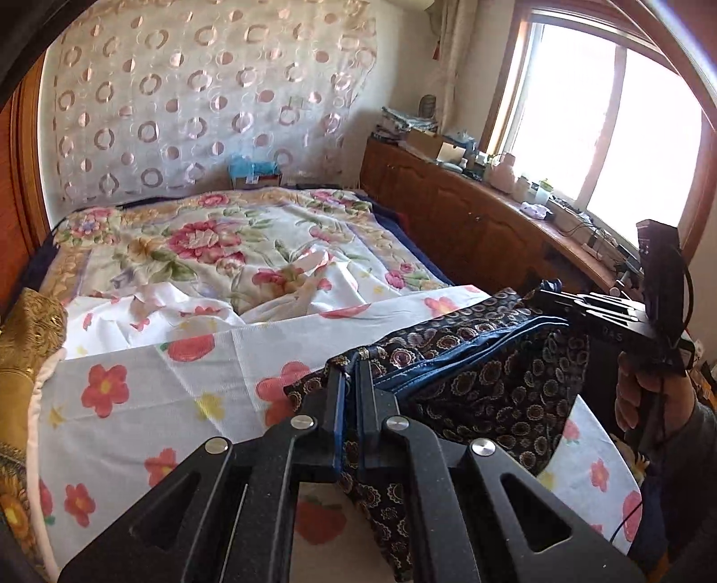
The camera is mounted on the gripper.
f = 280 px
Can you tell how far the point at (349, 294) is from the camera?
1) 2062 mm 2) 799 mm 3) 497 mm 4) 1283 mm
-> 3
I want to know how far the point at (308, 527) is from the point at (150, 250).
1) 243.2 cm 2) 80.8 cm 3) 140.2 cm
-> 2
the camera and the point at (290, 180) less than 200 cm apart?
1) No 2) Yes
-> 2
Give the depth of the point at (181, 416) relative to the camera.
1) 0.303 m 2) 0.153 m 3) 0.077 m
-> 2
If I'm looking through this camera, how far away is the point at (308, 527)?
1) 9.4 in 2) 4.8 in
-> 2
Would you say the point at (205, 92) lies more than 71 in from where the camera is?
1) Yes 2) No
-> 2
